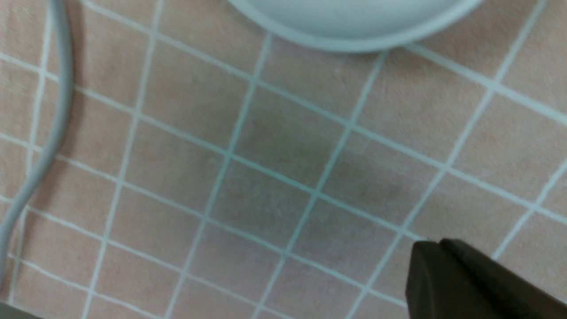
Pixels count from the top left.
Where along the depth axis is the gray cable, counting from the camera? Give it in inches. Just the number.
7.2
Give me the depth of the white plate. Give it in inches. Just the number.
5.7
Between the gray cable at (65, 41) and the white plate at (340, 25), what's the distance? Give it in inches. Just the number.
4.9
